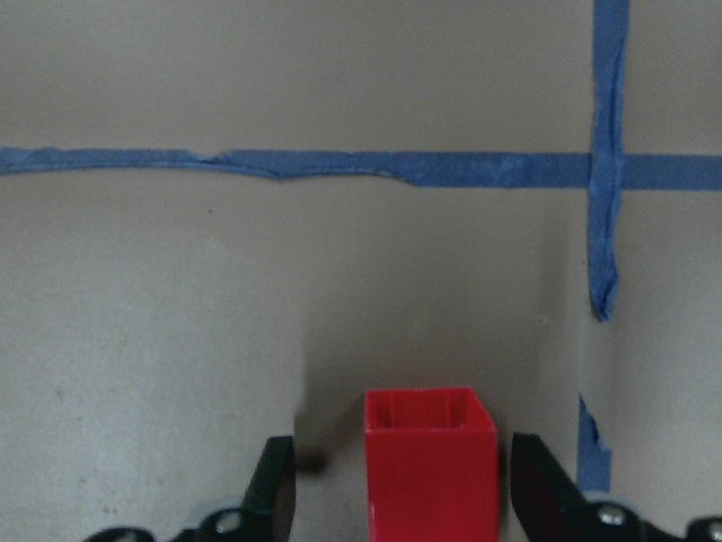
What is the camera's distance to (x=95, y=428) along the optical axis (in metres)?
0.16

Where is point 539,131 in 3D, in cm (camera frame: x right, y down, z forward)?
(5.0, -3.9, 14.8)

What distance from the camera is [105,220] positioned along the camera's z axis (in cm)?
15.2

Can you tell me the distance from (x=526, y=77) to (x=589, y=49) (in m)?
0.02

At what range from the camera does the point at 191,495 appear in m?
0.16

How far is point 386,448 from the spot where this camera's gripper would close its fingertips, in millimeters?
40

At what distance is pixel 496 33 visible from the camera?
0.15 meters

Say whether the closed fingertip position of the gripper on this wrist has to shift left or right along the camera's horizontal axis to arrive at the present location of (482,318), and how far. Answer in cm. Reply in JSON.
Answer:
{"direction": "right", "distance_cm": 2.3}

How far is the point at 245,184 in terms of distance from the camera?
0.15 meters

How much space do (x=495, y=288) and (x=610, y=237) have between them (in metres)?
0.04

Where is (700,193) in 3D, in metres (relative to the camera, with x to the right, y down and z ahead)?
(0.096, -0.022, 0.149)

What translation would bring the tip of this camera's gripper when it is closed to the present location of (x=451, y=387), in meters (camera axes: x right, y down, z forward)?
(0.014, -0.023, -0.006)

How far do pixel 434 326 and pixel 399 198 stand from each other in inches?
1.52

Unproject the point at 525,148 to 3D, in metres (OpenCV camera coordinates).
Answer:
(0.046, -0.035, 0.149)

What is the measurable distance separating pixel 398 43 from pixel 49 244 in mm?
116

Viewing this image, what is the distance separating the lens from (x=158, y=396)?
0.16 m

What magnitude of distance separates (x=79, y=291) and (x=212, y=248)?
42 mm

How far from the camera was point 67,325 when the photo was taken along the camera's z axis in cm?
15.5

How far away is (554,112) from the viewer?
14.8 cm

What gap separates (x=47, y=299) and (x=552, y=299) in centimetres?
14.8

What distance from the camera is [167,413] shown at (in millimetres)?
156
